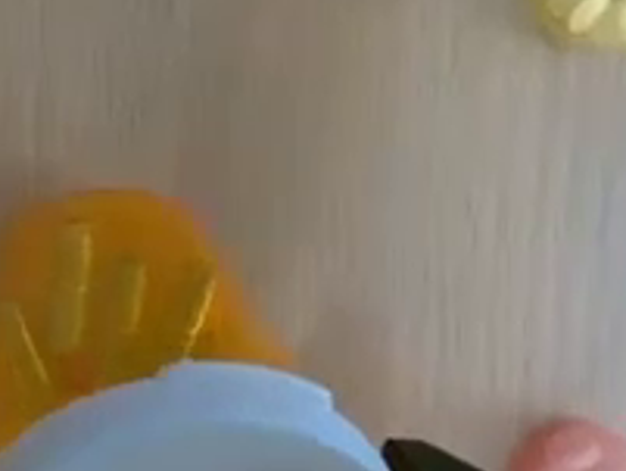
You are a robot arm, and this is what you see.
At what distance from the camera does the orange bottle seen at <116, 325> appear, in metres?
0.118 meters

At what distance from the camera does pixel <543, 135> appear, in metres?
0.174 meters

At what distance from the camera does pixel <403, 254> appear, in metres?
0.169 meters

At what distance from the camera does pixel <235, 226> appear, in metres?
0.157 meters

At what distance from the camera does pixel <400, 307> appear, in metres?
0.170 meters

